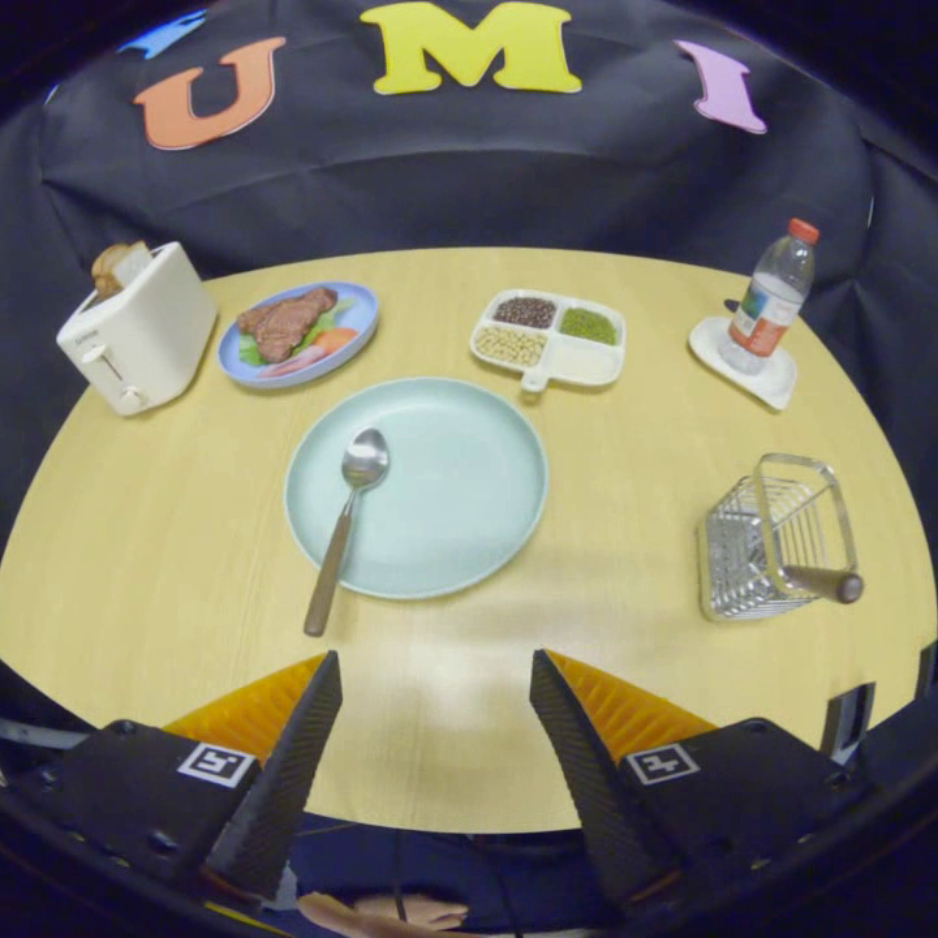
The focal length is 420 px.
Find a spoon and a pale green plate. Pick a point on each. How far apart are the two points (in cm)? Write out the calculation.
Spoon: pixel (345, 520), depth ≈ 28.7 cm
Pale green plate: pixel (463, 489), depth ≈ 32.4 cm
Difference in the image plane ≈ 8.6 cm
Depth difference = 32.4 − 28.7 = 3.7 cm
Distance = √(difference in the image plane² + depth difference²) = √(8.6² + 3.7²) = 9.4 cm
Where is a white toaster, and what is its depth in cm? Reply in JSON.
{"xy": [138, 334], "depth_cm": 30.5}
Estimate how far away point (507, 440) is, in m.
0.34
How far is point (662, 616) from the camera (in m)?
0.25
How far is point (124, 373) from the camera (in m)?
0.33
